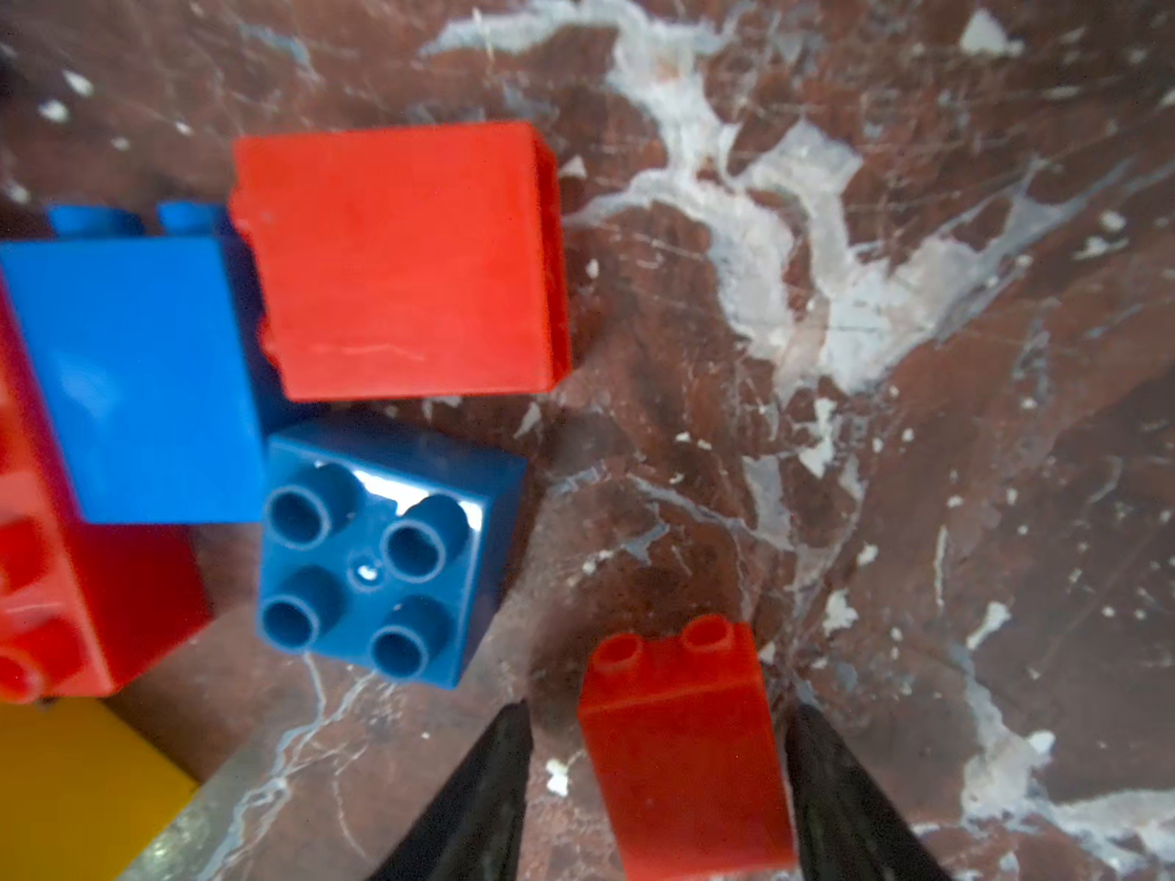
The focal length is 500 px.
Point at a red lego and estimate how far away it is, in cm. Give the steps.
Position in the image: (673, 711)
Endpoints: (596, 773), (773, 735)
Span in the image = √((773 - 596)² + (773 - 735)²) = 181 px
Real span ≈ 3.1 cm
Depth = focal length × real span / span in the image = 500 × 3.1 / 181 = 8.6 cm
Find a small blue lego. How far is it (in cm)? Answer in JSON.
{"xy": [388, 506], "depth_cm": 7.1}
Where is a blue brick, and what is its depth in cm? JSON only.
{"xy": [134, 310], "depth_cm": 6.8}
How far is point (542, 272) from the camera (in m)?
0.065
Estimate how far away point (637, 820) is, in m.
0.088
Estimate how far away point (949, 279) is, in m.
0.078
